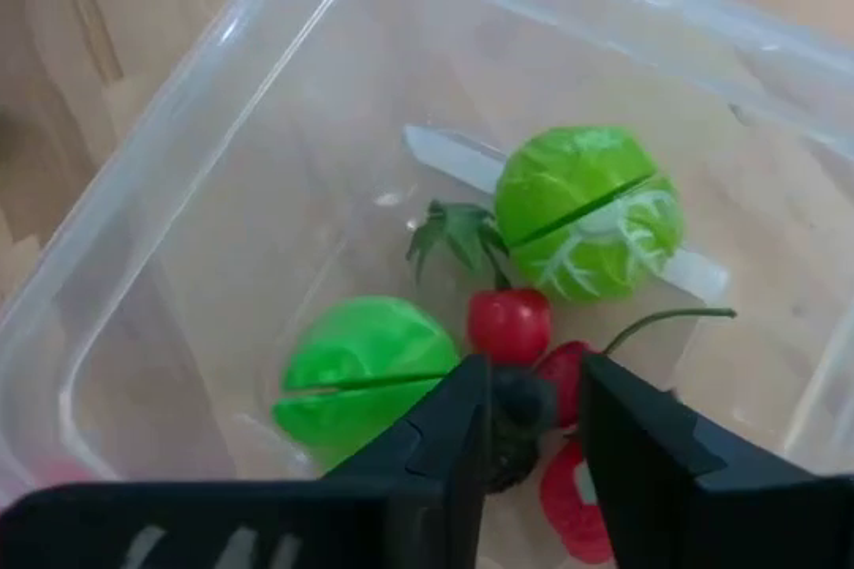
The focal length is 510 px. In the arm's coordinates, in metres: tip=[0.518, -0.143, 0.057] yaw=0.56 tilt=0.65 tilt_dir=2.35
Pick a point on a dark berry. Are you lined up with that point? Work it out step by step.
Dark berry: pixel (519, 402)
Spot straight below the gripper: (544, 381)
Offset right in the picture ≈ -0.007 m
Offset up in the picture ≈ -0.005 m
Picture right, in the arm's axes = (cos(yaw), sin(yaw)) = (cos(0.56), sin(0.56)) = (0.847, 0.531)
Picture up, in the arm's axes = (-sin(yaw), cos(yaw)) = (-0.531, 0.847)
Move = offset right × picture right + offset up × picture up = -0.007 × (0.847, 0.531) + (-0.005) × (-0.531, 0.847) = (-0.003, -0.008) m
New position = tip + move = (0.518, -0.143) + (-0.003, -0.008) = (0.515, -0.151) m
Distance to move = √((-0.003)² + (-0.008)²) = 0.009 m
Lined up (within 0.02 m)? 0.009 < 0.02, so yes
